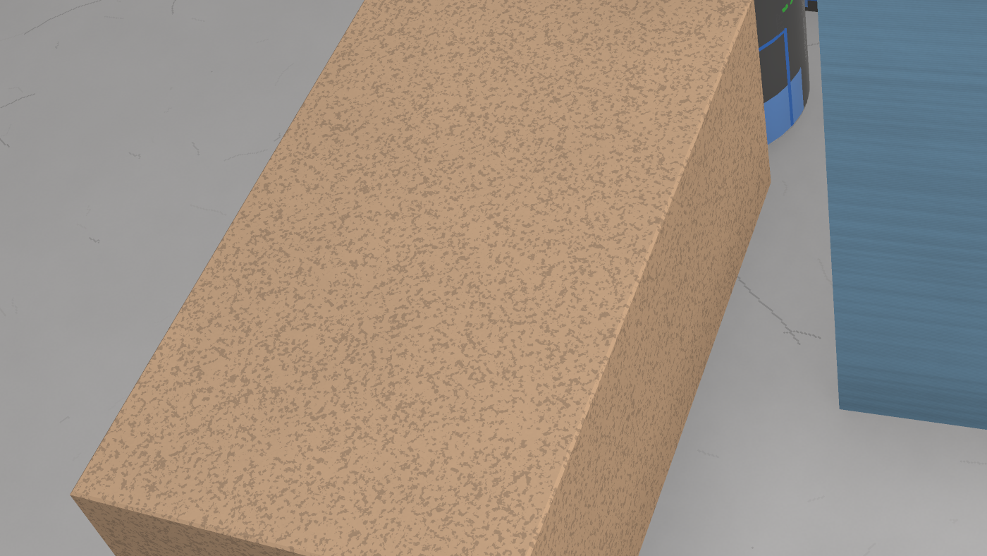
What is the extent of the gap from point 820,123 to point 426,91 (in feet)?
0.53

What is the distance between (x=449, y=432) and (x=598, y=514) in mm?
52

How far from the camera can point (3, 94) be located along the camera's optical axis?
691mm

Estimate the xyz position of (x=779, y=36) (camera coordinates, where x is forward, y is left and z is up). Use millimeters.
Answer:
(545, -98, 82)

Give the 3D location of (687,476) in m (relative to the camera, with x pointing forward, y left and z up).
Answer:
(0.502, -0.061, -0.062)

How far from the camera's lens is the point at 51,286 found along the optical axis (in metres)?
0.61

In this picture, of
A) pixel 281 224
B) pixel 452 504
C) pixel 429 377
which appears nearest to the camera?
pixel 452 504

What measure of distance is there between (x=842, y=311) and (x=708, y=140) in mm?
66

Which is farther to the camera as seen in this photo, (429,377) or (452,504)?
(429,377)

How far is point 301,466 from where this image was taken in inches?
16.64

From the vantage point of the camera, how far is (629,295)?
0.44 meters

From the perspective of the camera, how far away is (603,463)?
0.44 meters

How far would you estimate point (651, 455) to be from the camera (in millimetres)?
482

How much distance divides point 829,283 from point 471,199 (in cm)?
14.0

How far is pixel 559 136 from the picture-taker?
0.48 meters

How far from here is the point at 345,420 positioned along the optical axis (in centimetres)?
42.9

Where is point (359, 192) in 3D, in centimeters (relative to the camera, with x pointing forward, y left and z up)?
(48.3, 4.0, 2.6)

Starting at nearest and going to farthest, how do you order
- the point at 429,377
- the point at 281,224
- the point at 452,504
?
the point at 452,504, the point at 429,377, the point at 281,224

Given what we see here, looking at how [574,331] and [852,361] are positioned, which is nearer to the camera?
[574,331]

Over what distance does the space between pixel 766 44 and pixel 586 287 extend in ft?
0.48

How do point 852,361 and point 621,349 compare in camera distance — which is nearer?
point 621,349

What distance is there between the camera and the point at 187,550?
43.3cm

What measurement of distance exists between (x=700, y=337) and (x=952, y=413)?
0.266ft
